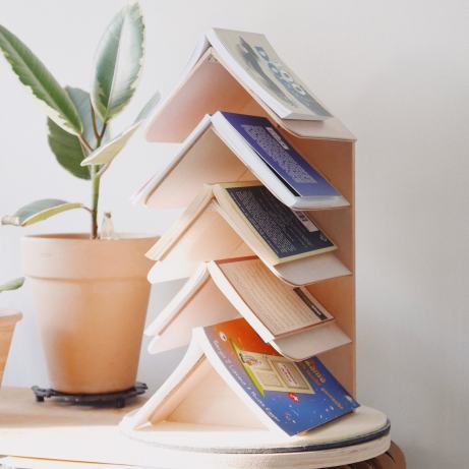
Given the terracotta plant pot at pixel (89, 307) and the book with illustrated cover at pixel (246, 386), the farther one from the lens is the terracotta plant pot.
Comparing how far the blue book cover at pixel (279, 379) and point (69, 72) are from the camera, the nearer is the blue book cover at pixel (279, 379).
Point (297, 277) appears at a camera distance of 1.45 metres.
The estimated depth of point (232, 98) from the camera is 1.58 metres.
Along the camera's viewing axis, point (282, 245) is 1.46 metres out.
The direct distance between the terracotta plant pot at pixel (89, 307) and the book with illustrated cover at pixel (246, 386) works out to 0.31 metres.
